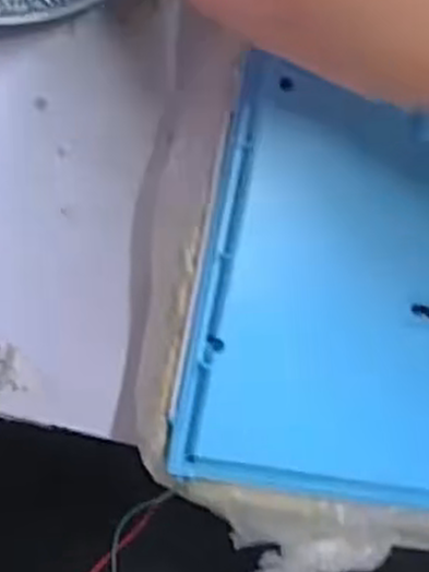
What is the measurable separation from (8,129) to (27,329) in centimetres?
7.2

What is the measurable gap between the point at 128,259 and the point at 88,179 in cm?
3.2

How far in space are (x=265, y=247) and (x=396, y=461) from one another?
0.08 meters

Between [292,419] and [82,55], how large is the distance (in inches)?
5.79

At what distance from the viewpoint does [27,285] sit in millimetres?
311

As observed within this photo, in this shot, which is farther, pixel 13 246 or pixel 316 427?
pixel 13 246

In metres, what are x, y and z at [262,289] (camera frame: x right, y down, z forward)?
(0.015, 0.001, 0.266)

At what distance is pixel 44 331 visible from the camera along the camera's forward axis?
31.3 centimetres

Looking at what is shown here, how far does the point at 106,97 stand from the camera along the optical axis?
0.31 metres

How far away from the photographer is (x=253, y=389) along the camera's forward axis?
26.6 cm

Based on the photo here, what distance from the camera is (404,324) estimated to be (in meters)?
0.27

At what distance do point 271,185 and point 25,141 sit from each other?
0.315ft

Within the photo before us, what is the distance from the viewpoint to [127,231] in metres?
0.31

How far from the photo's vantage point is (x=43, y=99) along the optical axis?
30.5cm

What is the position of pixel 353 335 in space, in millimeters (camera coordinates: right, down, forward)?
(43, 15, 270)

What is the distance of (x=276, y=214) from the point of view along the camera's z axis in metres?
0.26

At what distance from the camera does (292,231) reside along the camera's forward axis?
265 millimetres

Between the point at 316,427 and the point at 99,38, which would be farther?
the point at 99,38

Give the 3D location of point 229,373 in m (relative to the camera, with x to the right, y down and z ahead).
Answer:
(0.005, 0.027, 0.264)

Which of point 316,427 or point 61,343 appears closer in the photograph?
point 316,427
